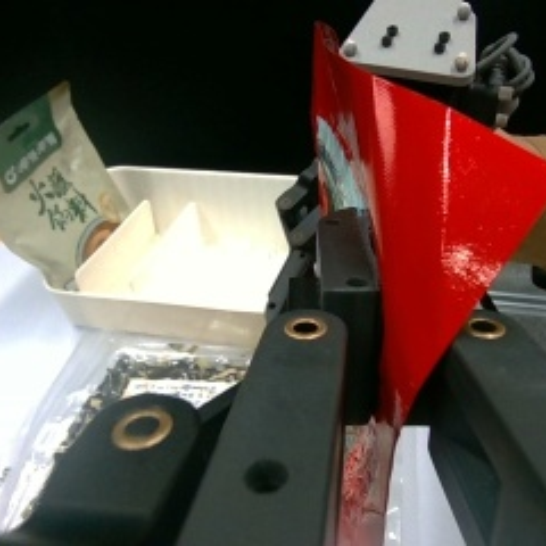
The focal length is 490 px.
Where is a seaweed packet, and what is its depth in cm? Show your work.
Location: (28, 174)
Endpoints: (4, 123), (95, 249)
Apparent size = √((95 - 4)² + (249 - 123)²) = 155 px
Physical size ≈ 12.2 cm
Distance from the camera = focal length · physical size / apparent size = 490 · 12.2 / 155 = 38.6 cm
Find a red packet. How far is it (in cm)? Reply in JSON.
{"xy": [453, 189], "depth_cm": 7.6}
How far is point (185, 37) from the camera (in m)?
0.74
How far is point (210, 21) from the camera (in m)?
0.71
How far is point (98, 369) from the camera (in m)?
0.38
